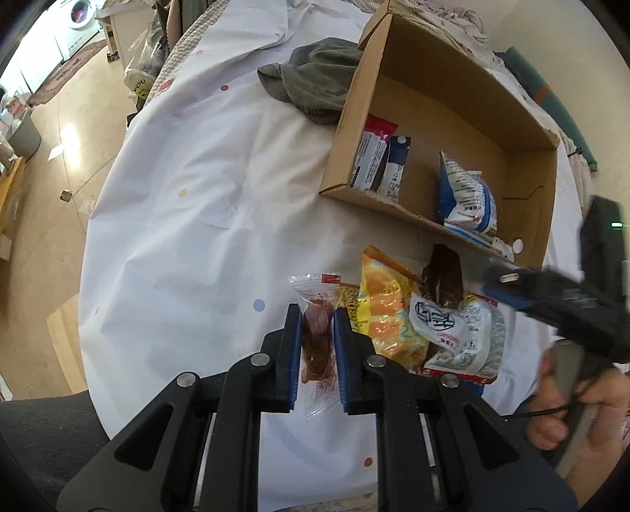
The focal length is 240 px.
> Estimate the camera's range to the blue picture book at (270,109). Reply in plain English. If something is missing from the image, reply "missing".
missing
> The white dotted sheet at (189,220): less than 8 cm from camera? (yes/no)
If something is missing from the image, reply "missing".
no
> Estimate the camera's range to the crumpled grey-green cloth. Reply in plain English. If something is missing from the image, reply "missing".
It's roughly 24 cm from the lens.
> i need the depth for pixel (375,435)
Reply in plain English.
Its depth is about 18 cm.
